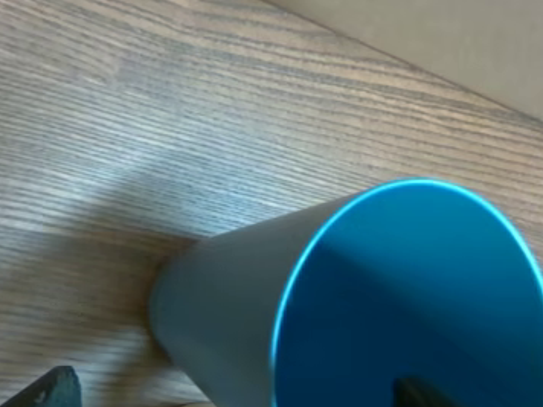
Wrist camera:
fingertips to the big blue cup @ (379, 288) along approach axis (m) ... 0.092
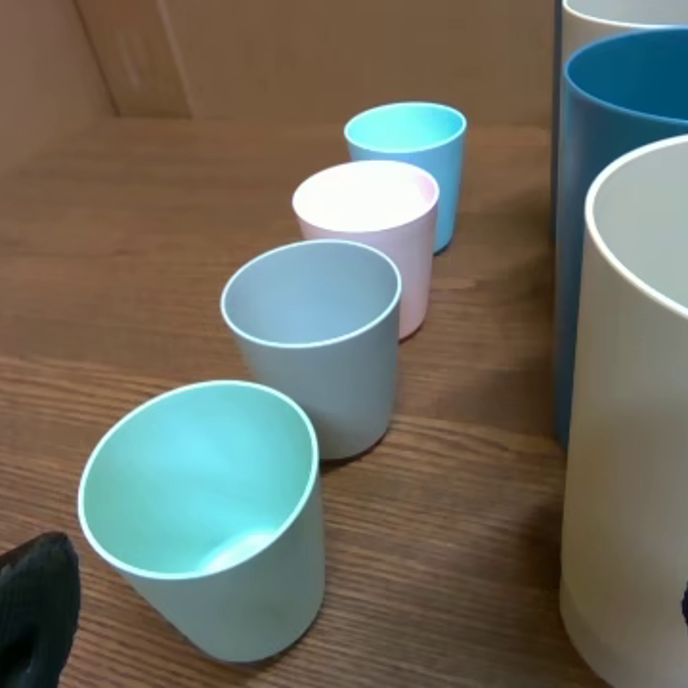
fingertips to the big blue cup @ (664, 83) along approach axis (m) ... 0.181
